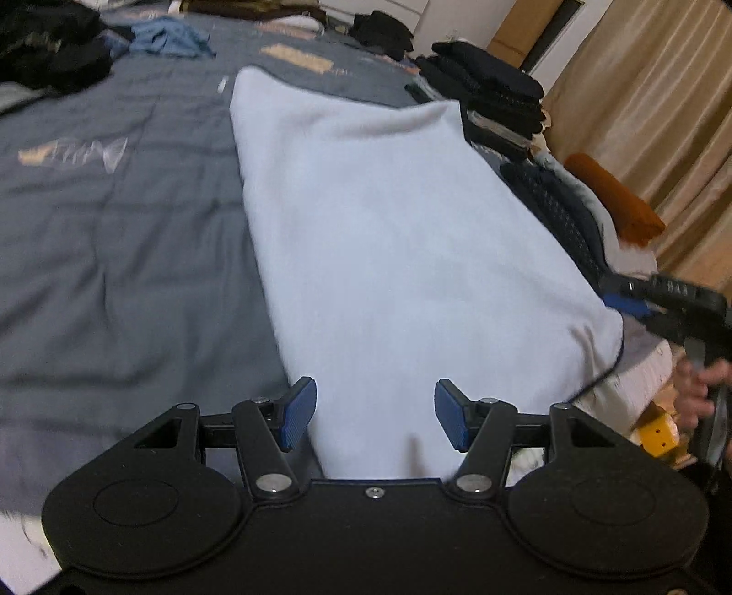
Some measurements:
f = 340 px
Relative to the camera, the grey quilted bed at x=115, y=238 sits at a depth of 7.8 inches.
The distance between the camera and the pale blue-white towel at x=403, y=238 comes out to 12.4 inches.
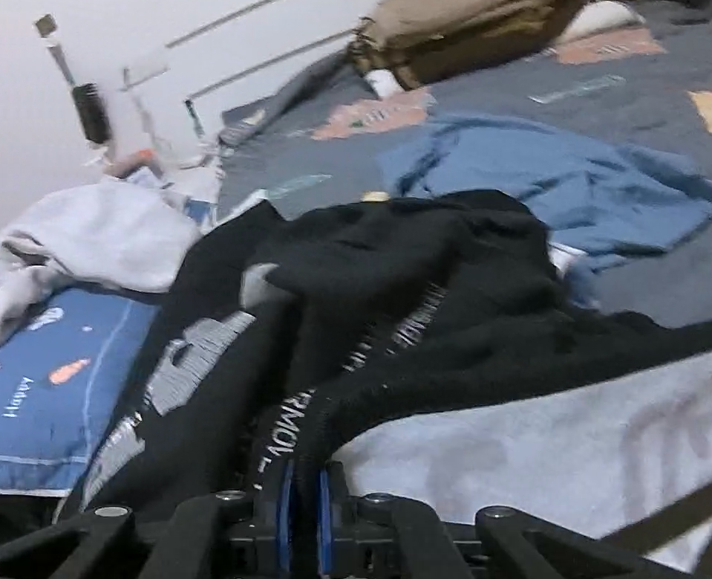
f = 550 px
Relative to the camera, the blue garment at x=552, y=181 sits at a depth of 21.5 inches.
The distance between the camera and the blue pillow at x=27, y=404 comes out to 20.9 inches.
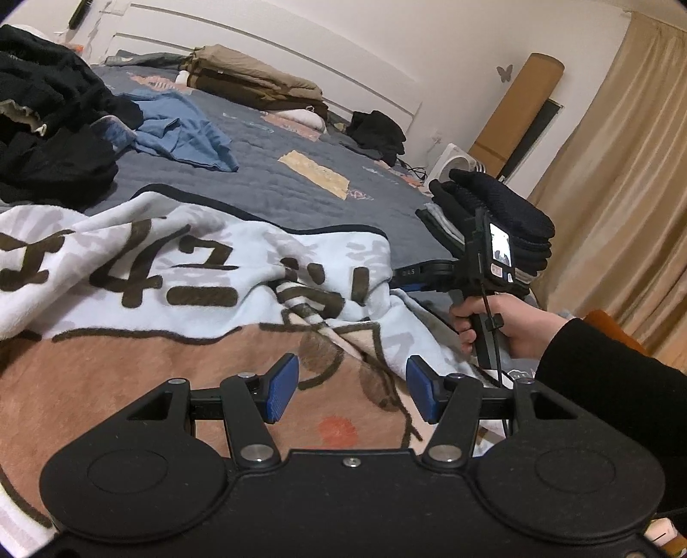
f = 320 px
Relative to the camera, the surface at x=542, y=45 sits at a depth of 59.0 inches.
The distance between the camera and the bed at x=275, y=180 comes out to 23.8 inches.
